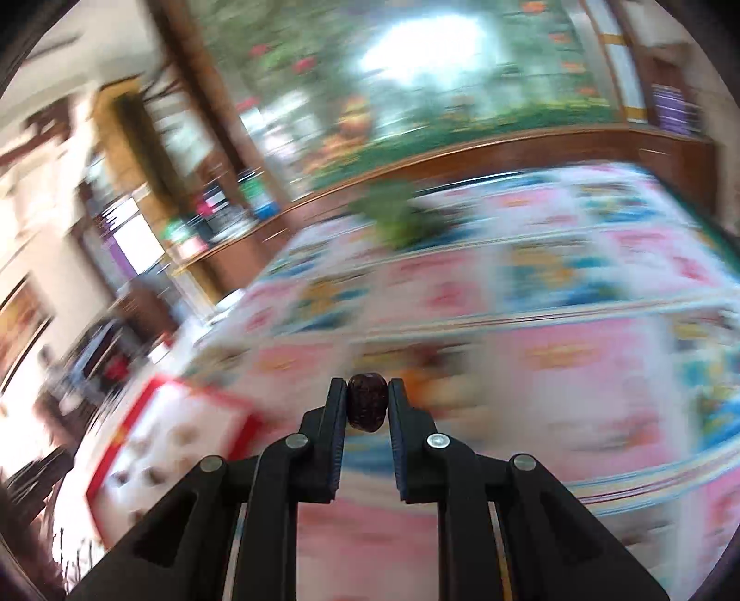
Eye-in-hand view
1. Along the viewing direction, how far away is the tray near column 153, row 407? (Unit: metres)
0.330
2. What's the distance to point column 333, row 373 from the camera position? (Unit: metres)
0.266
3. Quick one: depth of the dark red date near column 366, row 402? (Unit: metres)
0.109
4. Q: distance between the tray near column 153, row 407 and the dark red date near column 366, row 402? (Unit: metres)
0.412
